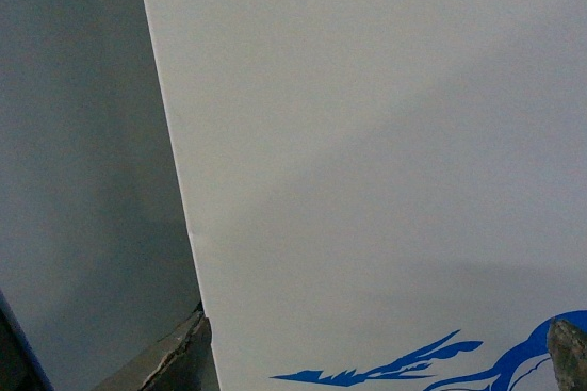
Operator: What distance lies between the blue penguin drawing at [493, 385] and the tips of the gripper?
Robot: Approx. 152 mm
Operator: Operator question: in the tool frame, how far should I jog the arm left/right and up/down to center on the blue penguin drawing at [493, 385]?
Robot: Right 72 mm and down 108 mm
